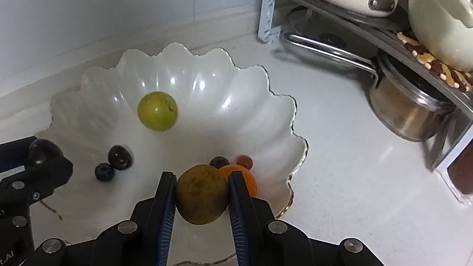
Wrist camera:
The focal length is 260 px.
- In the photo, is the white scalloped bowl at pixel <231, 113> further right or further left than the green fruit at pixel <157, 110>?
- Right.
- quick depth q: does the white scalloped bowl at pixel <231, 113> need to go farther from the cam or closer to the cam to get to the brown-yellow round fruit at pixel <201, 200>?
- Closer.
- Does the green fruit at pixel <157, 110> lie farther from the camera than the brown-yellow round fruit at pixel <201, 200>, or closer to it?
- Farther.
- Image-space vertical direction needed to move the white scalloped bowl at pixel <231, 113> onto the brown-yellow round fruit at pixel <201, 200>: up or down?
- Down.
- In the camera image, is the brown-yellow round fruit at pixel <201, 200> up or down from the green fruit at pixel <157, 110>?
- Down.
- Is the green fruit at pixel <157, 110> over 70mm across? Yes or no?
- No.
